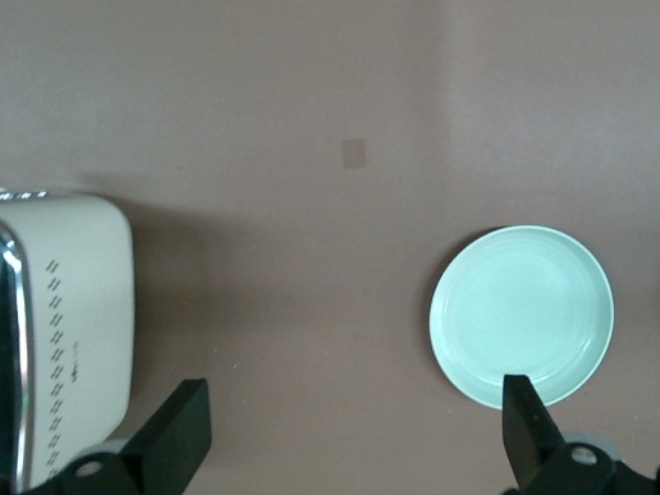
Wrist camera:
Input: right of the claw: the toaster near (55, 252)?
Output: nope
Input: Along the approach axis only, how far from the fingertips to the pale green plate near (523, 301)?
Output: 36.5cm
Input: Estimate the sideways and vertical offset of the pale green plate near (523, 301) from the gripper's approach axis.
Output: right: 15.4cm and down: 7.8cm
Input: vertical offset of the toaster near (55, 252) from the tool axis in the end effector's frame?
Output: up: 0.7cm
